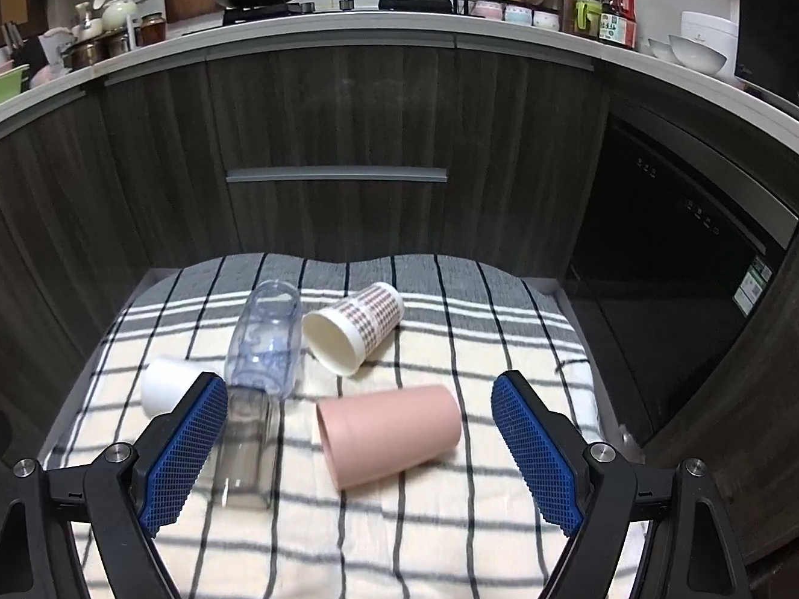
**Question:** Calling sorted(objects, key=lambda o: o.y) on pixel coordinates with y pointing down, which is last, the pink cup @ x=390, y=443 or the patterned paper cup @ x=351, y=328?
**Answer:** the pink cup

**Question:** Should the camera swing right or left to carry the white cup @ x=164, y=382 away from the centre of the view?
**Answer:** right

**Question:** Which direction, right or left as seen in the image, should the white cup @ x=164, y=382 be nudged to get it farther from the pink cup @ x=390, y=443?
**Answer:** left

